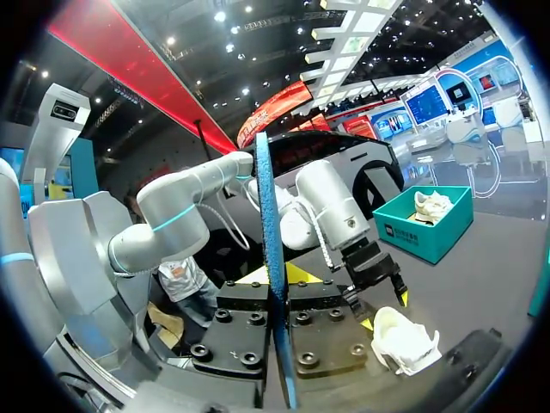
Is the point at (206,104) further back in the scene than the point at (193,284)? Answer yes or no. yes
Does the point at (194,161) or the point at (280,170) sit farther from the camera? point at (194,161)
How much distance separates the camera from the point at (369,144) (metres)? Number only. 2.68
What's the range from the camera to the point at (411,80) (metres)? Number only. 5.90
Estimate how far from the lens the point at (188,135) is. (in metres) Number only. 6.00
